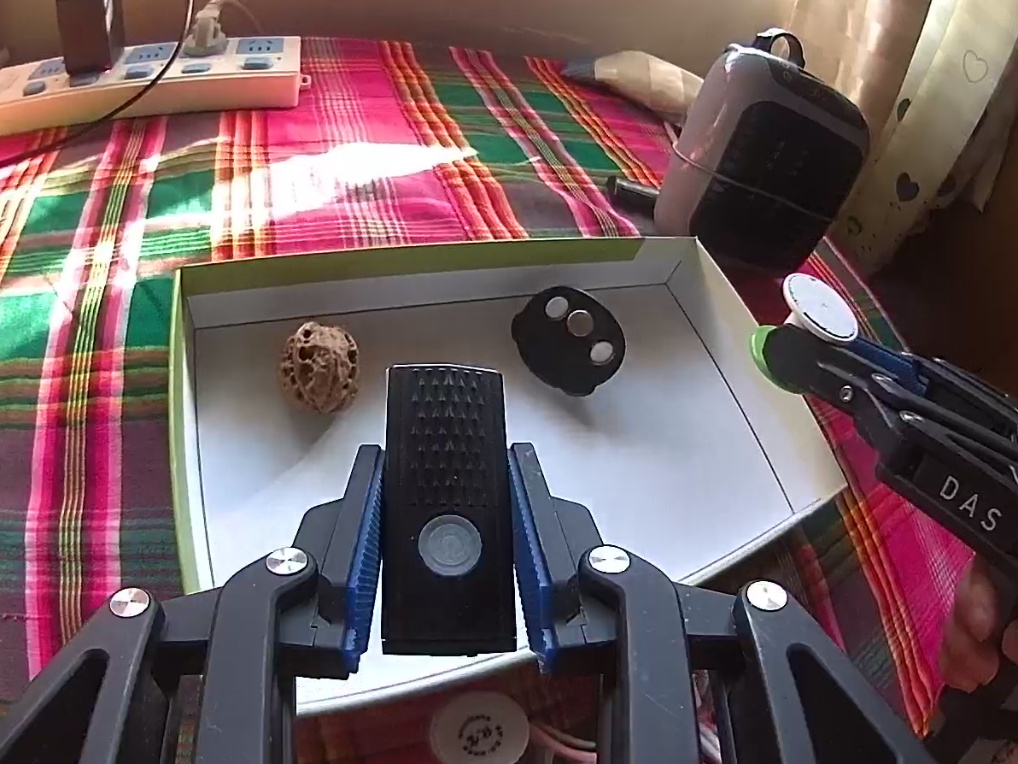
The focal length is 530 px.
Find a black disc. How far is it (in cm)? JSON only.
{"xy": [566, 340], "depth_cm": 20.5}
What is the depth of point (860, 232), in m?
0.714
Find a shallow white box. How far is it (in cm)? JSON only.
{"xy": [614, 463], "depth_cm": 19.6}
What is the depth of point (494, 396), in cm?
12.1
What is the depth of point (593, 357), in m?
0.204
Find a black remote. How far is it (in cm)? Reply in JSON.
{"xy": [447, 497], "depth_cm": 10.7}
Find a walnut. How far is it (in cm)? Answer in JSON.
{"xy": [319, 364], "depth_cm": 16.7}
